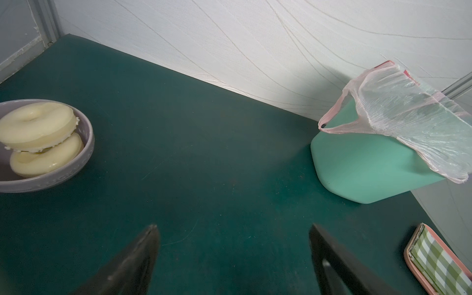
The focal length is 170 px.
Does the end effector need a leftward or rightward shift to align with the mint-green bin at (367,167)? right
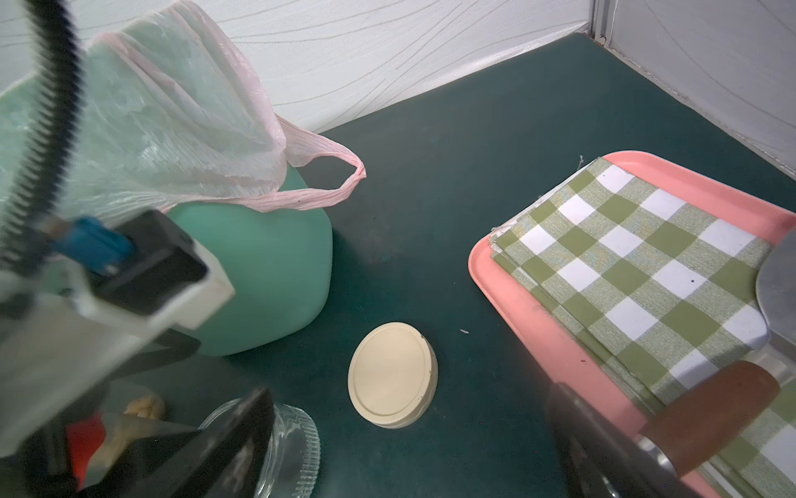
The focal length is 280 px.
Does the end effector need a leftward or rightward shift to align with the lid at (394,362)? left
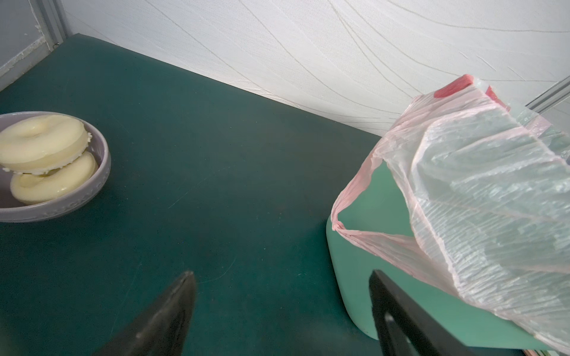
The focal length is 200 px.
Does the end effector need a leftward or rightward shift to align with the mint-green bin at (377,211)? right
